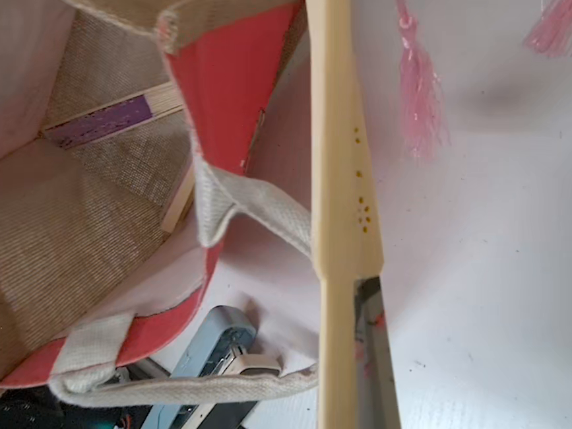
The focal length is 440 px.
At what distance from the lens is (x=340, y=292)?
0.094 metres

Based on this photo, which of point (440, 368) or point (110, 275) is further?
point (110, 275)

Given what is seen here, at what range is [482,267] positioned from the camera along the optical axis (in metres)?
0.234

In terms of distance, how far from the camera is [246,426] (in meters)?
0.341

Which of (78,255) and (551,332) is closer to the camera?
(551,332)

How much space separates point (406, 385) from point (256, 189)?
152 mm

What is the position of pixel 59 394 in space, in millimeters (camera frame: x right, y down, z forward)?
(-111, 84, 229)

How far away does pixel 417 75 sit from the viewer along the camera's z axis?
0.288m

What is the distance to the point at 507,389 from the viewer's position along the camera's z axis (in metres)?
0.212

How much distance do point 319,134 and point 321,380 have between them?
0.159ft

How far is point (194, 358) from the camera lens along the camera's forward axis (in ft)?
1.134

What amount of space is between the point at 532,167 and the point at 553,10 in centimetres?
8.2

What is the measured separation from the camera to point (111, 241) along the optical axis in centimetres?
36.0

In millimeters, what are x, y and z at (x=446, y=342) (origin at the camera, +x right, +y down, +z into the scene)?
(91, 67, 240)

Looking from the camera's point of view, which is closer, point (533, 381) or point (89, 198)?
point (533, 381)

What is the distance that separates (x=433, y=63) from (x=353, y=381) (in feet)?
0.798

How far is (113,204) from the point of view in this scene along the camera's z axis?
0.385 meters

